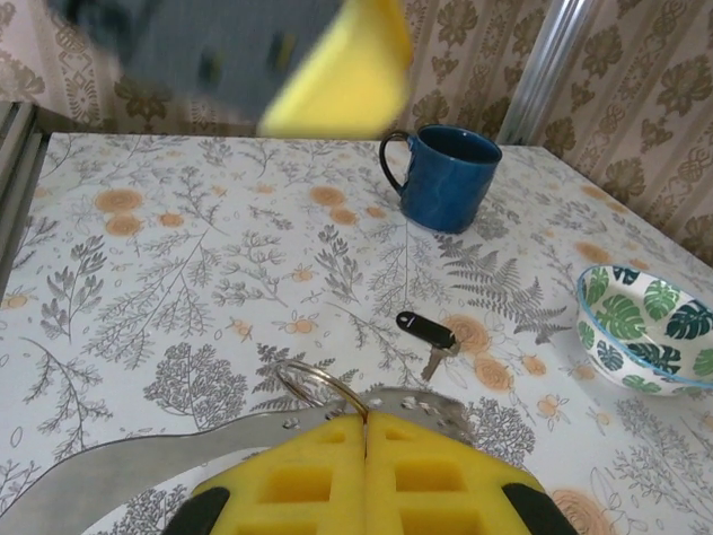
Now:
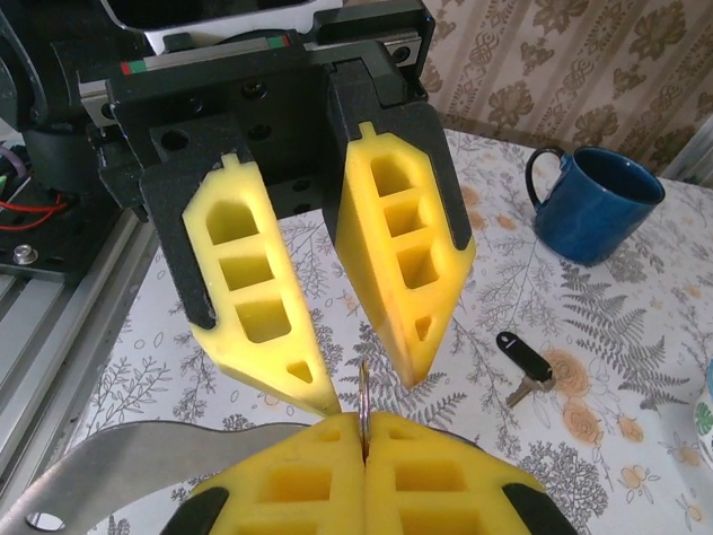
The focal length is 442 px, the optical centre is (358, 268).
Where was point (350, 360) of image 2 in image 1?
[256, 386]
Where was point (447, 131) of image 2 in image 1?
[297, 141]
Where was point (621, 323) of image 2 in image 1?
[499, 275]
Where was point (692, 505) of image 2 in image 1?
[599, 412]
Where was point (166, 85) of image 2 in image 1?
moved
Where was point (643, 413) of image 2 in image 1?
[540, 348]
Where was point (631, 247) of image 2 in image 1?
[489, 208]
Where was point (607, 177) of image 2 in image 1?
[451, 149]
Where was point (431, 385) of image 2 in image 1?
[346, 384]
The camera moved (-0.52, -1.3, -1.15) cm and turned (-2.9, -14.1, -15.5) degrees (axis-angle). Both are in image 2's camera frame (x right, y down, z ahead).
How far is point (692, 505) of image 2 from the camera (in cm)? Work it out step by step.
In image 1: (599, 412)
Lens distortion: small
Without the rotation = (599, 412) rotated by (2.9, 14.1, 15.5) degrees = (700, 494)
Parallax in y = 494 - 505 = -11 px
Pixels from centre = 494 - 268 = 226 px
Depth = (focal length * move down - pixels from centre * move ahead) / parallax = (442 * (-1.3) - 226 * (-1.15)) / (-11) = (-574.6 - (-259.9)) / (-11) = -314.7 / (-11) = 28.6 cm
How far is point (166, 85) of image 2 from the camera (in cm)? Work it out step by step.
In image 1: it moved, so can't triangulate
Depth ~ 10.2 cm
